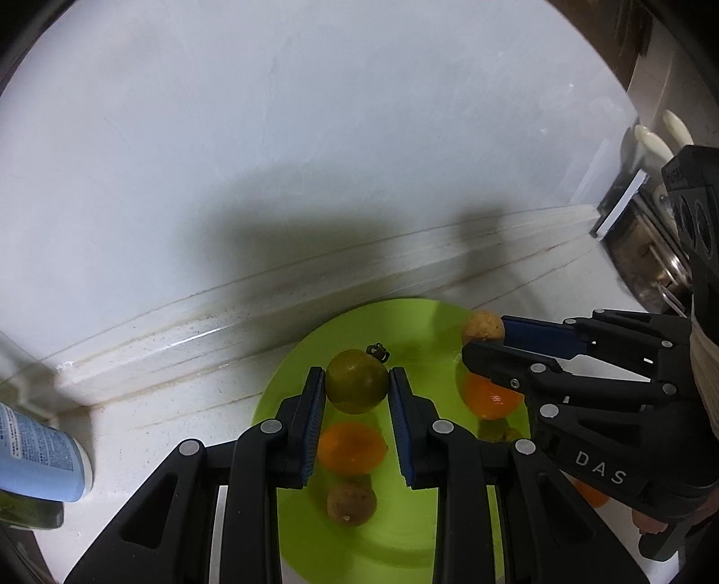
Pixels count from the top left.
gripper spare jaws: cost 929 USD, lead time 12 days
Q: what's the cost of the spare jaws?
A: 929 USD
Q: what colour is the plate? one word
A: Green
Q: If I'm looking through this camera, how far away is the green fruit at pixel (356, 382) in cm? A rough figure will do.
A: about 11 cm
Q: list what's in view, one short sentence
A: There are two black grippers, a plate with orange, green and brown round fruit, a blue labelled container, and a metal pot.
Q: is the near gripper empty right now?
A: No, it's holding a round greenish fruit between its jaws.
